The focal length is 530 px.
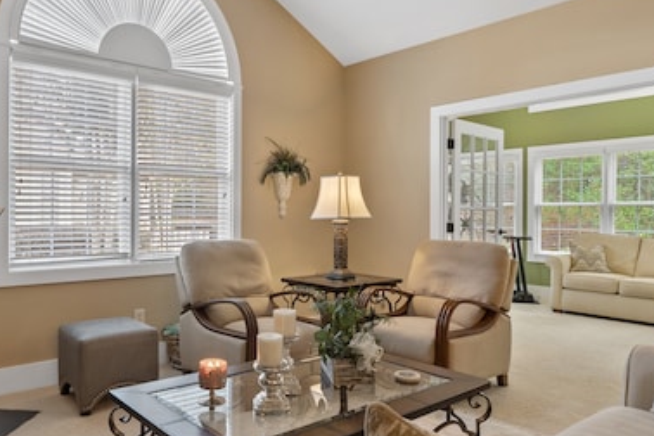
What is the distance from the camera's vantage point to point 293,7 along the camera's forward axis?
15.5 ft

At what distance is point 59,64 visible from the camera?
3.40 metres

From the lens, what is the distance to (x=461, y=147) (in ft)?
15.9

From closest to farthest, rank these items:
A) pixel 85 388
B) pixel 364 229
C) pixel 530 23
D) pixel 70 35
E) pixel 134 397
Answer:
pixel 134 397 < pixel 85 388 < pixel 70 35 < pixel 530 23 < pixel 364 229

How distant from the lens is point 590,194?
7.48 m

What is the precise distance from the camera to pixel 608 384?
3.91 metres

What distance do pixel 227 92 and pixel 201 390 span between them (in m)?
2.82

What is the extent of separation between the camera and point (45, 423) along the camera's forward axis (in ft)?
9.11

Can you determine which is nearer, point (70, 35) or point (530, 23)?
point (70, 35)

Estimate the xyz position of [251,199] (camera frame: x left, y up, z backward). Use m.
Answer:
(0.66, 0.16, -4.52)

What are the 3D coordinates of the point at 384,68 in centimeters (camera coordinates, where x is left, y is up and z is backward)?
(-51, 138, -501)

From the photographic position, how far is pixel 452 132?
476 cm

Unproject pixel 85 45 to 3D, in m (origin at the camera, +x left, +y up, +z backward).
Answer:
(1.68, 1.20, -3.53)

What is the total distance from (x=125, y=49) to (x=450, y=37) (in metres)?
2.60

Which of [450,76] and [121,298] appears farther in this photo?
[450,76]

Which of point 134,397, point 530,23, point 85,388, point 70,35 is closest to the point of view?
point 134,397

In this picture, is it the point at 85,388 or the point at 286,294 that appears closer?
the point at 85,388

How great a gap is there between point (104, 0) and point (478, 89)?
9.54ft

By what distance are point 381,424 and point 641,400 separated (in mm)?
1864

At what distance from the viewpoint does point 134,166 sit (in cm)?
381

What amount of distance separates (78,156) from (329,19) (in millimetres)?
2498

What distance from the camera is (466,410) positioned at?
323 cm

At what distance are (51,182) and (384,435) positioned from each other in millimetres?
3370
